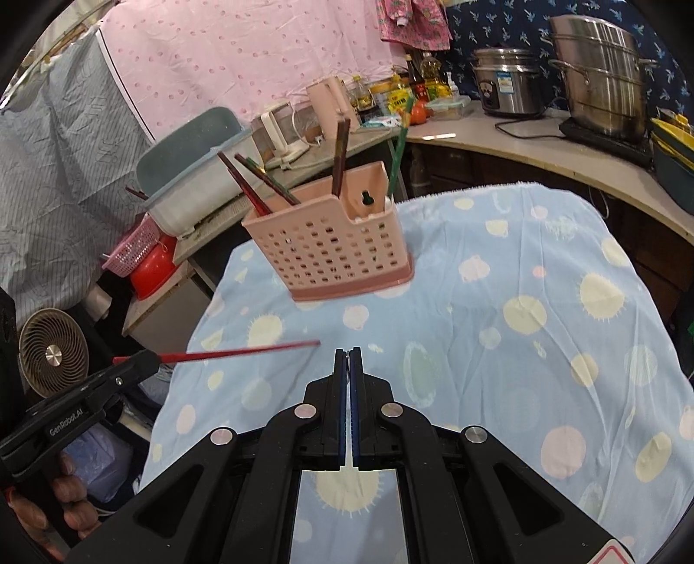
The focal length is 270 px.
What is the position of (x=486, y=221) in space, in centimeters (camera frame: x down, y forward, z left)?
(-10.3, 34.9, -20.0)

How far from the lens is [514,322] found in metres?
0.246

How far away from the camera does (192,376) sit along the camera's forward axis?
363mm

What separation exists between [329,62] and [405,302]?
1.128m

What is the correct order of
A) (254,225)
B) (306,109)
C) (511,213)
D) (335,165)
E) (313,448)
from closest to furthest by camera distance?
(313,448) < (335,165) < (254,225) < (511,213) < (306,109)

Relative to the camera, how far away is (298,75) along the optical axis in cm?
81.3

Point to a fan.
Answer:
[52, 352]

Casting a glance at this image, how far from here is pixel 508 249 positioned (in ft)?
1.021

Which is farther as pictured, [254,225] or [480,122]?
[480,122]

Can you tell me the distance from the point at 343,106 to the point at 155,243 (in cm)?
83.2

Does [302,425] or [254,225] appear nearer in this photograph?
[302,425]

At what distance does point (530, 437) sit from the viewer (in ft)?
0.547

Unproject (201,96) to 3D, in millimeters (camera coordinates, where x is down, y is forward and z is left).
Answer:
(-713, 675, 537)

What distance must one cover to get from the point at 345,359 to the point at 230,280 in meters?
0.457

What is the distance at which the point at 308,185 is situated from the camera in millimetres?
334

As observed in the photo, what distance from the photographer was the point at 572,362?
0.186 metres

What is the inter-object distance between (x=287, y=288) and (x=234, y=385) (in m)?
0.164

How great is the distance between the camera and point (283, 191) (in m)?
0.332
